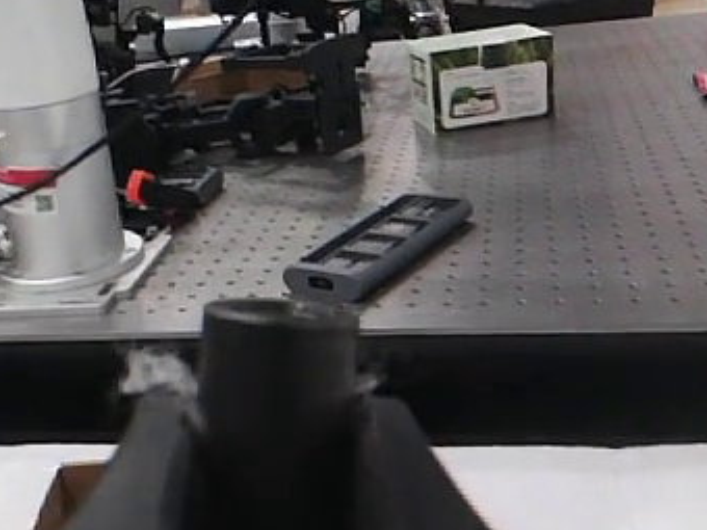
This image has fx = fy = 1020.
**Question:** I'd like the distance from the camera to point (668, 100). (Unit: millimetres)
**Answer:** 1210 millimetres

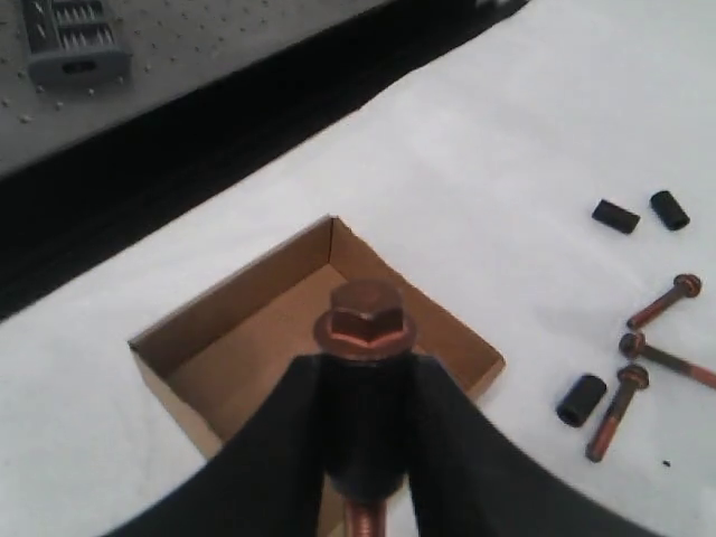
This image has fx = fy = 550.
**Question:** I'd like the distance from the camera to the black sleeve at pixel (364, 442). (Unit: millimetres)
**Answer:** 106 millimetres

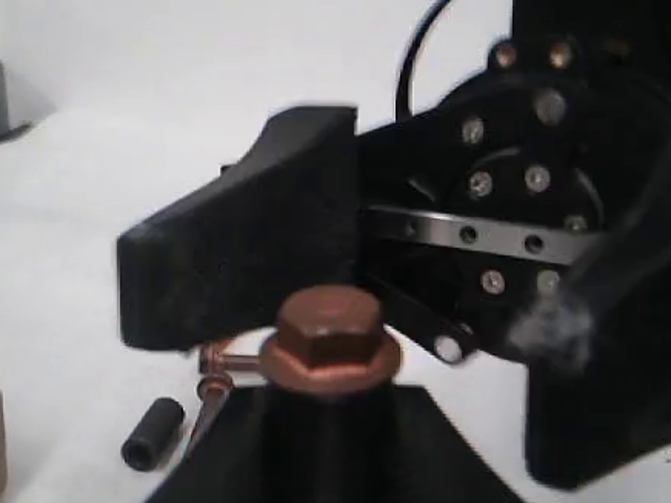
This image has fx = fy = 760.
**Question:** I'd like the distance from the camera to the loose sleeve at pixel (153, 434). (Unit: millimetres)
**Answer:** 348 millimetres

